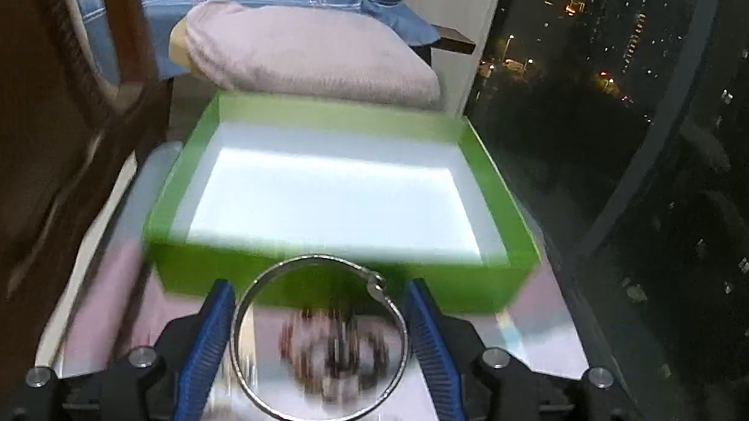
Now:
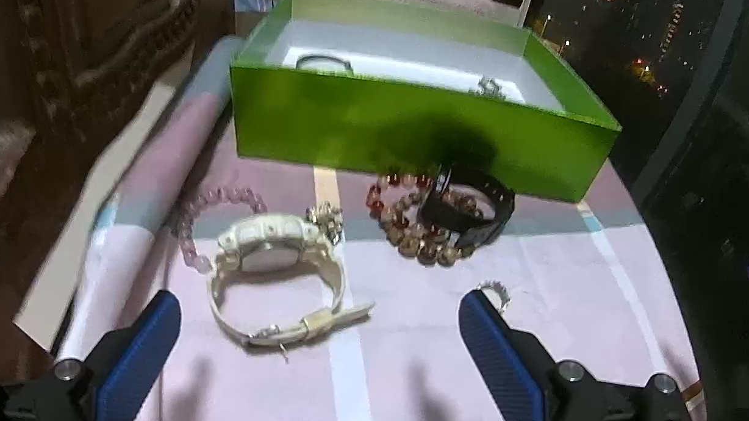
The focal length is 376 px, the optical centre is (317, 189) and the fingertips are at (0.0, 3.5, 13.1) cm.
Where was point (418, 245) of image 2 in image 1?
[323, 385]
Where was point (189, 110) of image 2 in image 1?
[117, 262]
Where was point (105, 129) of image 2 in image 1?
[42, 302]
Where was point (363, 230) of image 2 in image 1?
[275, 371]
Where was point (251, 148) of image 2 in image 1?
[176, 286]
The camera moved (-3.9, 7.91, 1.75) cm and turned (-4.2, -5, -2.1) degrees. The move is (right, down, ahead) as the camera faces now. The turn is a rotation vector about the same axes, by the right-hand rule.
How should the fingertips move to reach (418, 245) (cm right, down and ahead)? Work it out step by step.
Same point in image 1: (323, 385)
Lens distortion: too large to triangulate
Estimated depth ≈ 20.4 cm
Right of the camera = (x - centre x) · depth / focal length = (418 - 317) · 20.4 / 376 = 5.5 cm
Down from the camera = (y - centre y) · depth / focal length = (245 - 189) · 20.4 / 376 = 3.0 cm
From the fingertips = (right, down, depth) - fingertips = (5.5, 3.0, 20.4) - (0.0, 3.5, 13.1) = (5.5, -0.5, 7.3) cm
Between the fingers? no
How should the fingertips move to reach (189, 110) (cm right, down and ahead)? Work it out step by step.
Same point in image 1: (117, 262)
Lens distortion: too large to triangulate
Estimated depth ≈ 23.6 cm
Right of the camera ≈ -8.5 cm
Down from the camera ≈ -5.3 cm
From the fingertips = (right, down, depth) - fingertips = (-8.5, -5.3, 23.6) - (0.0, 3.5, 13.1) = (-8.5, -8.8, 10.5) cm
Between the fingers? no
